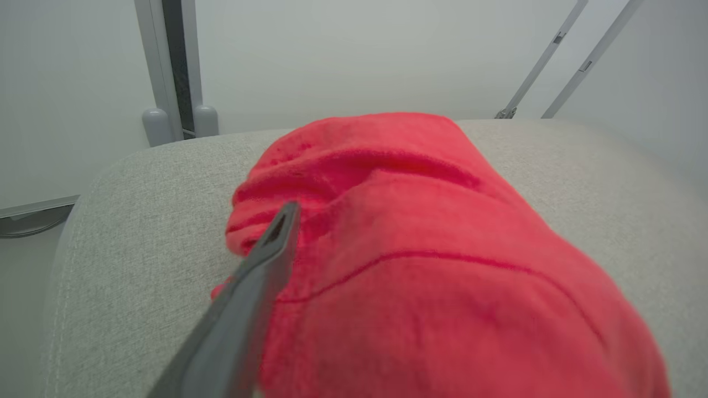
From the lens, the surface at (x=120, y=197) is about 20 cm away.
The straight-line distance between the surface at (x=75, y=268) and the surface at (x=205, y=80) is 39 cm.
The surface at (x=205, y=80) lies at roughly 46 cm from the camera.
The surface at (x=304, y=190) lies at a distance from the surface at (x=593, y=30) of about 111 cm.
Looking at the surface at (x=621, y=63) and the surface at (x=75, y=268), the one further back is the surface at (x=621, y=63).
Along the camera's viewing axis, the surface at (x=304, y=190) is 12 cm out.
Subtracting the depth of the surface at (x=251, y=113) from that of the surface at (x=593, y=30) gives 22 cm.
